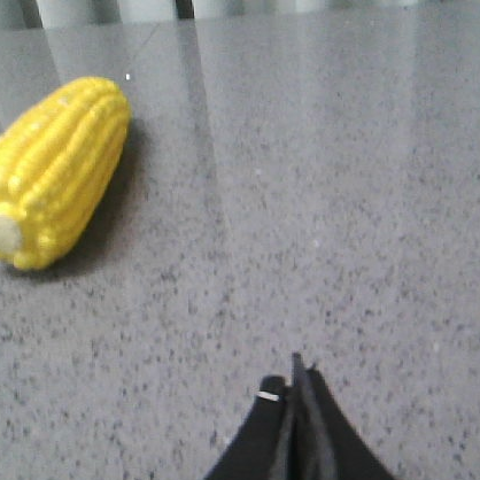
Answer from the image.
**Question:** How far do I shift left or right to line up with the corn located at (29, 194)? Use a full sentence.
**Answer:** The left-right offset of the corn located at (29, 194) with respect to the end effector is 4.0 inches left.

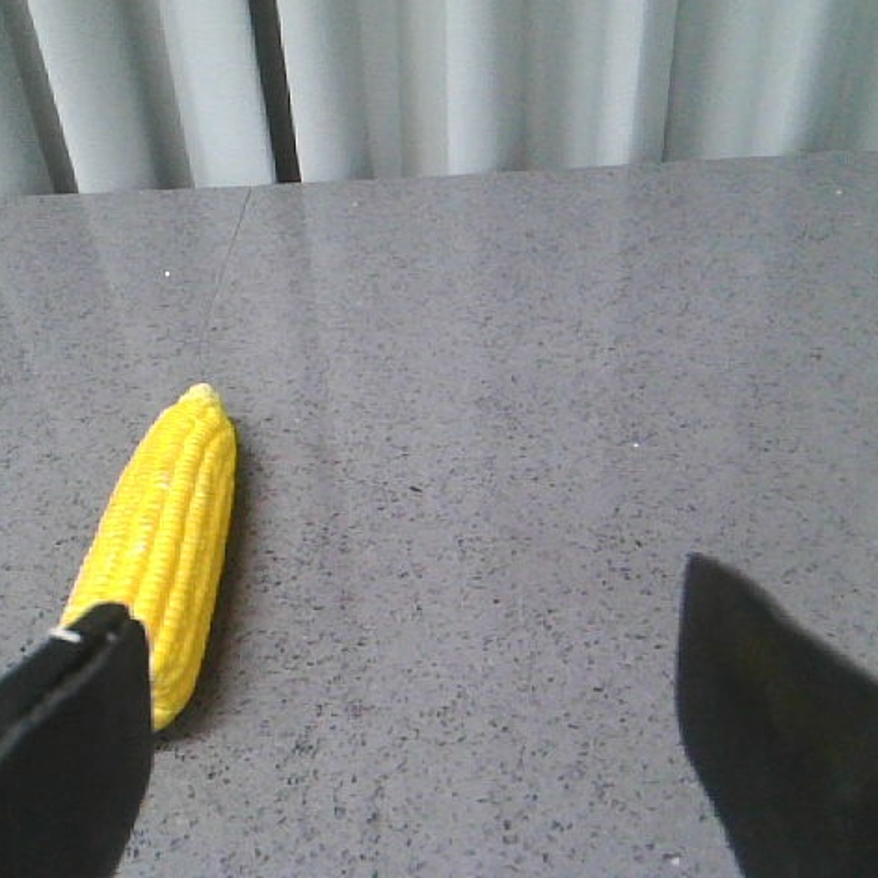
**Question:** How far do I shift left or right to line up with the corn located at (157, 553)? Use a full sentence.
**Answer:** The left-right offset of the corn located at (157, 553) with respect to the end effector is 3.6 inches left.

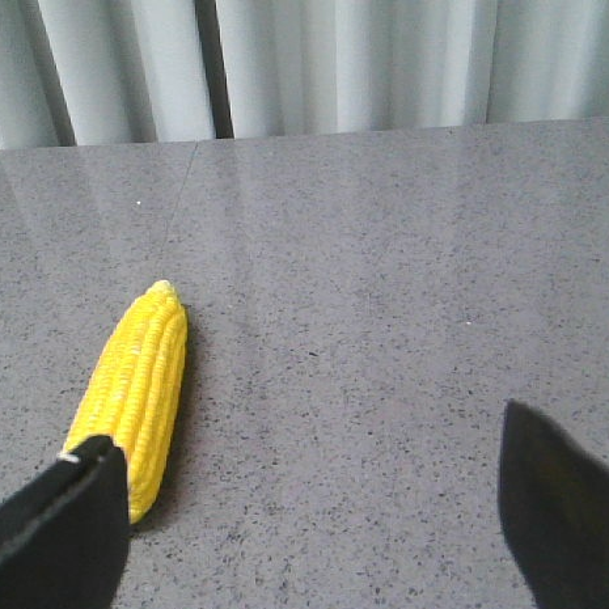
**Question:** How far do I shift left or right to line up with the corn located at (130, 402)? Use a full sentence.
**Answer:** The left-right offset of the corn located at (130, 402) with respect to the end effector is 3.6 inches left.

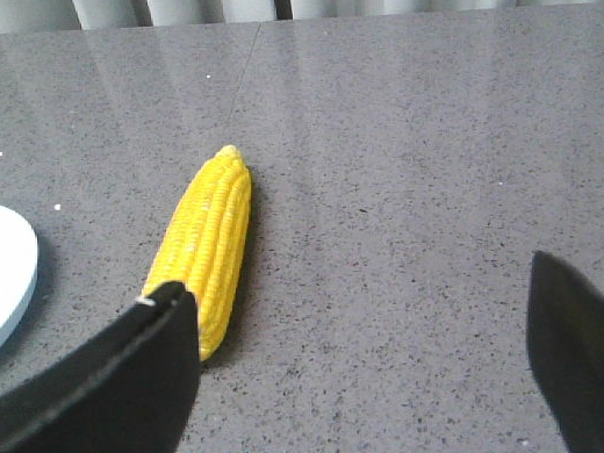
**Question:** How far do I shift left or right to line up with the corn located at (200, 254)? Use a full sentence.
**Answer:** The left-right offset of the corn located at (200, 254) with respect to the end effector is 3.6 inches left.

